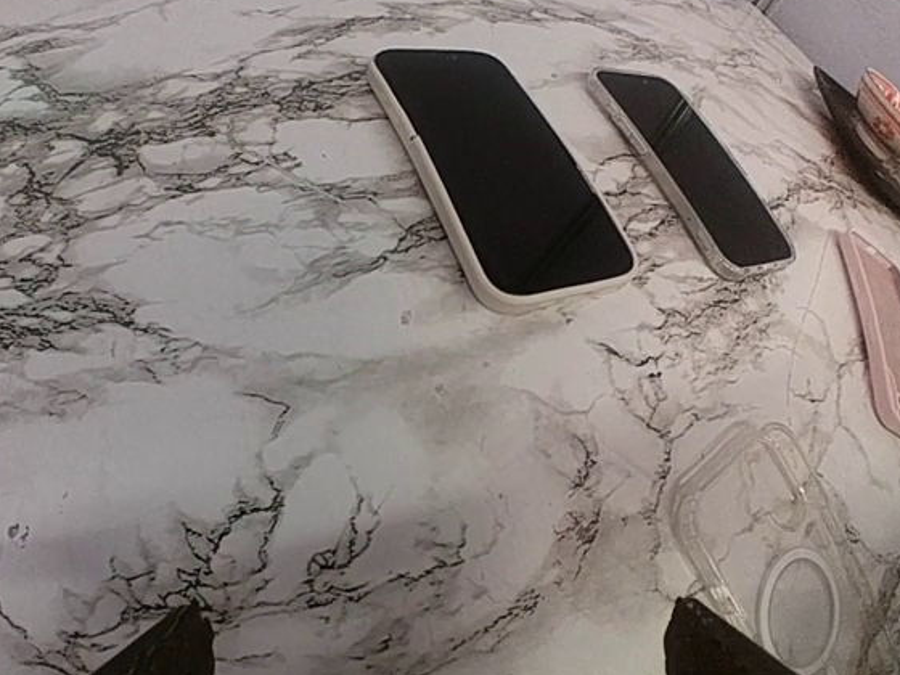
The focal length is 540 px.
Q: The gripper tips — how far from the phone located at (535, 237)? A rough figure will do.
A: ~15 centimeters.
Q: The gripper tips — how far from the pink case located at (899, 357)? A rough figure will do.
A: ~34 centimeters.
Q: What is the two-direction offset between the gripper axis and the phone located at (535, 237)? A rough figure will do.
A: Right by 4 centimeters / up by 5 centimeters.
